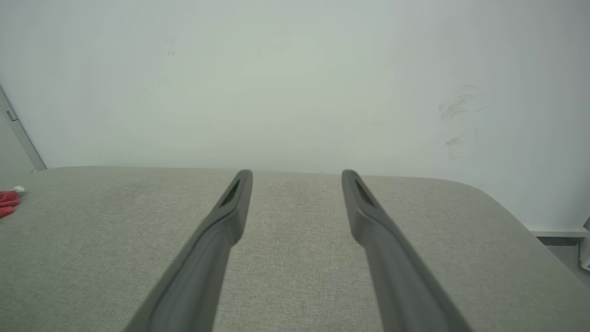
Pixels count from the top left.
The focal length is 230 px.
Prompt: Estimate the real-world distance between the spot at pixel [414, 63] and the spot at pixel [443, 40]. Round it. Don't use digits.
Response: Eight centimetres.

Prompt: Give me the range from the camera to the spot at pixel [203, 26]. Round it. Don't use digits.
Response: Fifty-five centimetres.

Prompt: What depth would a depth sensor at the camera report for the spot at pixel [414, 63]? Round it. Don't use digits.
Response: Fifty-three centimetres.

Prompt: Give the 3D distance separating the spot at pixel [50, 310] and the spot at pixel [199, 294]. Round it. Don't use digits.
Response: Thirty-two centimetres.

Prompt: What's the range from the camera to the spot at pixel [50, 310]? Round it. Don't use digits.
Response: Twenty-three centimetres.

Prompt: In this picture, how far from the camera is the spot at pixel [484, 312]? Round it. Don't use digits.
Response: Twenty-three centimetres.

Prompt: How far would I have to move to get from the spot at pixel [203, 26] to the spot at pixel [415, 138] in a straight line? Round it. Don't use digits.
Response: Sixty-two centimetres.

